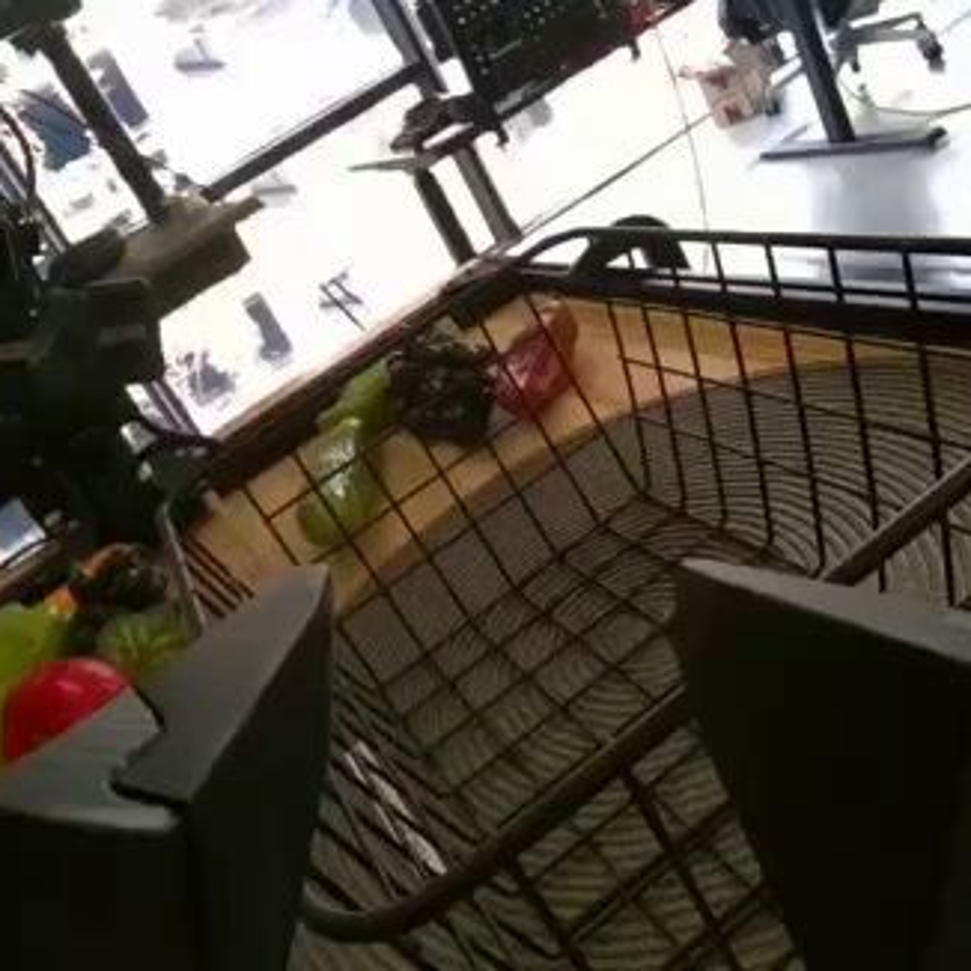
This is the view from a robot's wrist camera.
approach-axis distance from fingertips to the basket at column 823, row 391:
34 cm
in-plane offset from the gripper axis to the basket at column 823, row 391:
18 cm right, 9 cm down
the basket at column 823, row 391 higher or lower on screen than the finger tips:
higher
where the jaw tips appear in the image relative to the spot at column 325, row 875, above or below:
above
